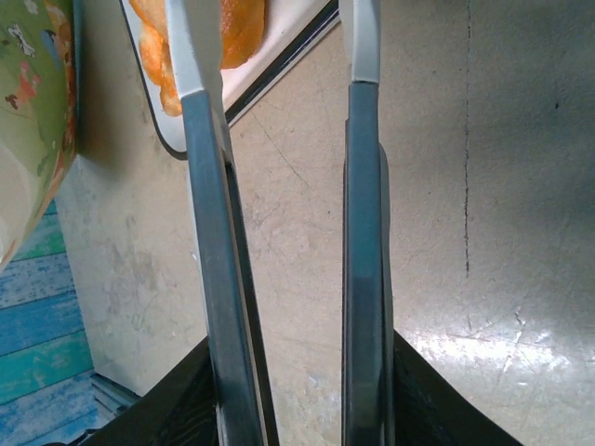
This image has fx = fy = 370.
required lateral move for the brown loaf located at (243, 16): Left
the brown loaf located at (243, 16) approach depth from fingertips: 0.115 m
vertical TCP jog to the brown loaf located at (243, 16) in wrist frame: Up: 0.079 m
